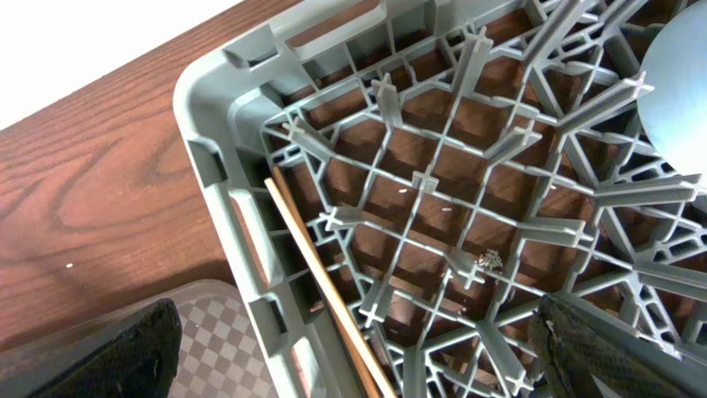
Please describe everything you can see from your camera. A grey plastic rack with an open grid base and upright prongs sits on a reddish-brown wood-grain surface, with thin wooden sticks lying along its left side. A pale, rounded object is partly visible at the right edge, and a grey item with a checkered pattern is at the lower left. Dark gripper fingers show at the two bottom corners.
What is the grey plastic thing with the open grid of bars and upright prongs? A dish rack
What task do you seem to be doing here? You seem to be putting items into a dish rack or taking them out of it.
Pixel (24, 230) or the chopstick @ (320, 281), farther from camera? pixel (24, 230)
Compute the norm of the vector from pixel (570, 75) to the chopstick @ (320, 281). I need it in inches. 8.9
